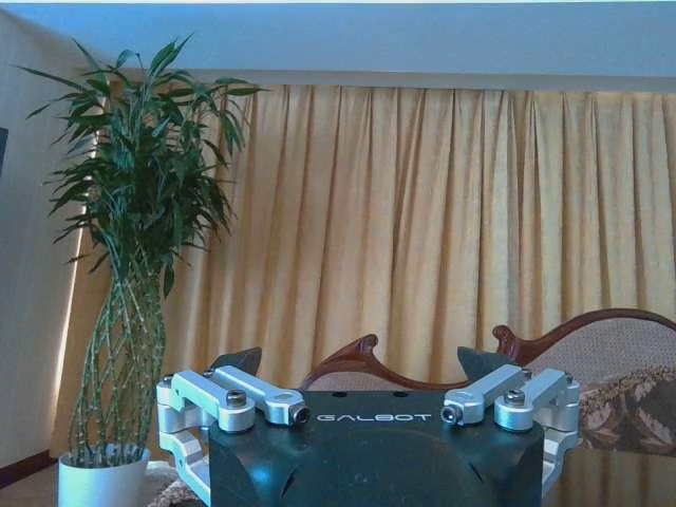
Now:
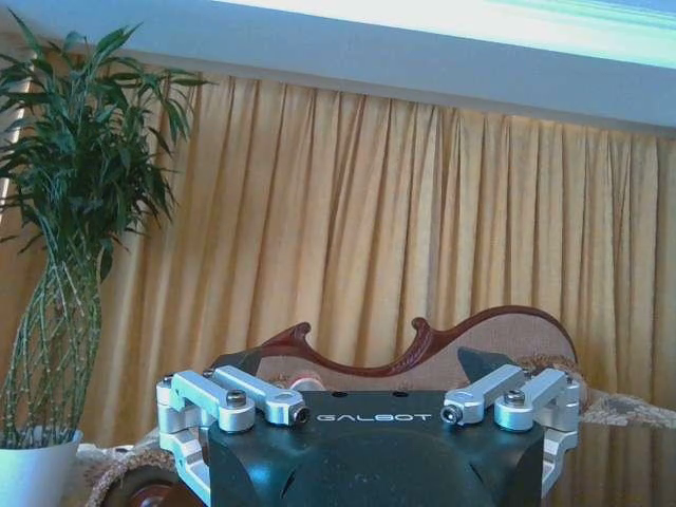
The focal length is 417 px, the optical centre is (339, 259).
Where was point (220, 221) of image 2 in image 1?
[280, 232]
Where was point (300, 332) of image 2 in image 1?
[366, 344]
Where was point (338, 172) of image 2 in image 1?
[400, 172]
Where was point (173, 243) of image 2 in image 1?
[235, 257]
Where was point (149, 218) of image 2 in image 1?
[209, 232]
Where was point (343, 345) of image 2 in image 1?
[416, 359]
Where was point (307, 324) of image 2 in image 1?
[374, 336]
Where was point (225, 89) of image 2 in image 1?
[280, 98]
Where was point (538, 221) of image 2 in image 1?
[638, 209]
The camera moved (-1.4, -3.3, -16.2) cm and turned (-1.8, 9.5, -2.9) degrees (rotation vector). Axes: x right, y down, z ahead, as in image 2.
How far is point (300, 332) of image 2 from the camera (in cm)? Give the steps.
In image 1: (366, 344)
Lens distortion: small
Without the rotation = (366, 344) rotated by (1.8, -9.5, 2.9) degrees = (293, 330)
Shift in x = 293 - 300 = -7 px, too small to triangulate
Depth ≈ 196.2 cm
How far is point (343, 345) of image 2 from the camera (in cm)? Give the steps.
In image 1: (416, 359)
Lens distortion: small
Without the rotation = (416, 359) rotated by (1.8, -9.5, 2.9) degrees = (341, 346)
Shift in x = 341 - 343 = -2 px, too small to triangulate
Depth ≈ 249.7 cm
